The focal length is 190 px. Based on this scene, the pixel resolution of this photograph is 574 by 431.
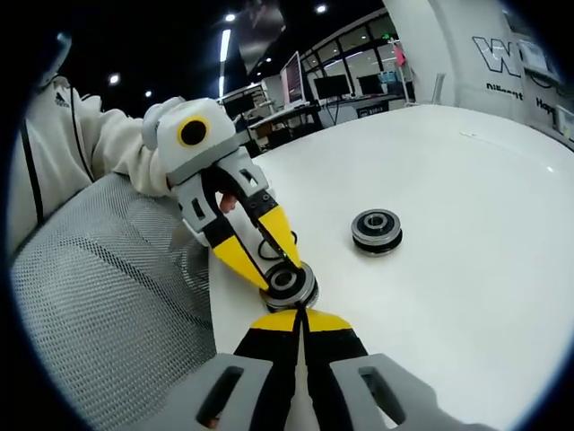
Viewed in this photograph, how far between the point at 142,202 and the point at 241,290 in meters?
0.201

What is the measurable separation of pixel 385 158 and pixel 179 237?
345 millimetres

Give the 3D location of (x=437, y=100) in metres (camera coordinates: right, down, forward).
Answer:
(1.323, -1.131, 1.123)

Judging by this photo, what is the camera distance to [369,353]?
0.085m

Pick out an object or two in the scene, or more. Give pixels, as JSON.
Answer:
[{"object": "dark rubber ring", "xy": [383, 248]}]

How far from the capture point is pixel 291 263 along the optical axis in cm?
13.5

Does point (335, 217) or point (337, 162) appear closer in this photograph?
point (335, 217)

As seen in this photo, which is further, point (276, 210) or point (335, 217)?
point (335, 217)

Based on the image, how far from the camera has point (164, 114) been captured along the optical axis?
126 mm

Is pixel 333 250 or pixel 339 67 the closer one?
pixel 333 250

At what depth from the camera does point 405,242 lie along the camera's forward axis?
0.458ft

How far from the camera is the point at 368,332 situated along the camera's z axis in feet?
0.314

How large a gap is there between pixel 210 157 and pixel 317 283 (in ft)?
0.484

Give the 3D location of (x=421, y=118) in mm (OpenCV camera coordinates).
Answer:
(428, -346, 469)

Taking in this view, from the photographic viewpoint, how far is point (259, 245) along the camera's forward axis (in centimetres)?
20.4

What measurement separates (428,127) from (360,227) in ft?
1.491

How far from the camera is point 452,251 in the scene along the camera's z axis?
0.365ft

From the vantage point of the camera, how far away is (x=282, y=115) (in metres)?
0.702
